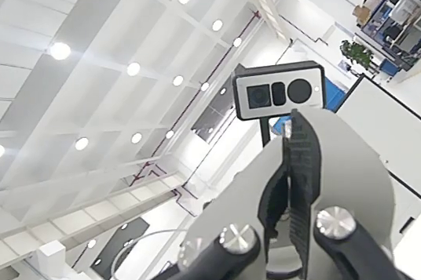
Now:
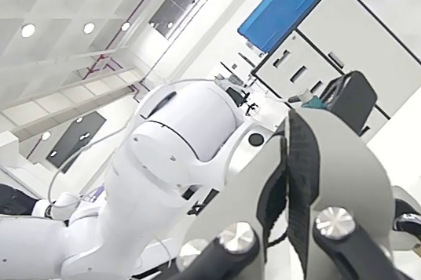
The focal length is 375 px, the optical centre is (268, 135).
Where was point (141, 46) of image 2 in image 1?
[184, 152]
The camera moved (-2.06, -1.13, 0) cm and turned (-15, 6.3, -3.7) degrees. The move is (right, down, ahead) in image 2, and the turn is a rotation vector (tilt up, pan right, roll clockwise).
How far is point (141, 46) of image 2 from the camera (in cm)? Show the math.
Same point in image 1: (184, 152)
Lens distortion: small
With the camera's turn undone = (184, 152) rotated by (15, -6.3, 3.7) degrees = (139, 44)
Shift in x = 139 - 141 = -2 px, too small to triangulate
Estimated depth ≈ 634.5 cm
